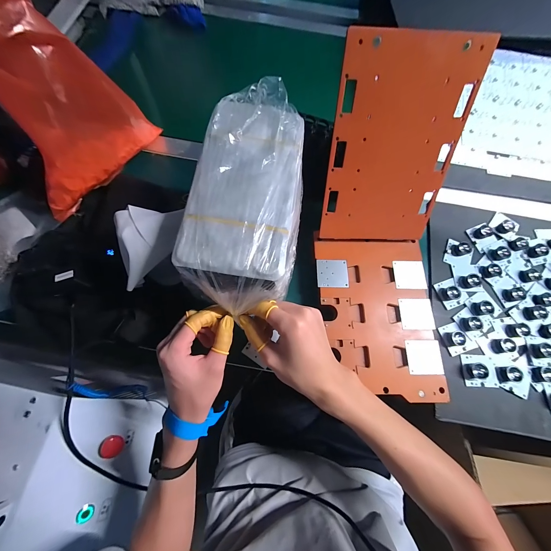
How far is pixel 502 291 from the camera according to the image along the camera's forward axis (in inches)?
15.65

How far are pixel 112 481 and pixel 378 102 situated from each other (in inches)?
25.41

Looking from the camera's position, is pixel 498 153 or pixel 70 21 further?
pixel 70 21

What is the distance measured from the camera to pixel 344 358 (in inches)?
13.17

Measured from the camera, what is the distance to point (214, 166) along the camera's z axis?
0.244 meters

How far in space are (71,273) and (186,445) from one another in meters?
0.280

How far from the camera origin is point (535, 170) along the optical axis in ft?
1.581

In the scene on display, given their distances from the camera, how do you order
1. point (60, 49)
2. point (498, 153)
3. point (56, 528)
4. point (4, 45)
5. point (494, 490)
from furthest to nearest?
point (494, 490) > point (498, 153) > point (56, 528) > point (60, 49) > point (4, 45)

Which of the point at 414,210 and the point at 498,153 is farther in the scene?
the point at 498,153

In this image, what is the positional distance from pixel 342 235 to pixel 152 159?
0.388 m

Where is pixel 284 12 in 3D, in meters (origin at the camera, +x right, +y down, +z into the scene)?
(0.023, -0.650, 0.600)

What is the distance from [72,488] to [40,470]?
0.053m

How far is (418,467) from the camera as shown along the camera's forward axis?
262mm

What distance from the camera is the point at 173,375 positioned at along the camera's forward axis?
0.251m

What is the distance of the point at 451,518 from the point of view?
260mm

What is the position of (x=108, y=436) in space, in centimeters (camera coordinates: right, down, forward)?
(-26.0, 25.0, 37.7)

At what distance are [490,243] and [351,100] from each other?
0.352 m

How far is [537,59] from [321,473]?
93.5cm

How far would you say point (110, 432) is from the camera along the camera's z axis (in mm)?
379

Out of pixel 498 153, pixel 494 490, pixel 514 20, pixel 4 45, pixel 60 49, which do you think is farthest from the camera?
pixel 514 20

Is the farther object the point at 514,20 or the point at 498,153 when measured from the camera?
the point at 514,20

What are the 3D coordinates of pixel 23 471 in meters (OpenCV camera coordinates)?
(-0.330, 0.257, 0.318)

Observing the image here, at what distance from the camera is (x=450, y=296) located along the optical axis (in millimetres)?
381
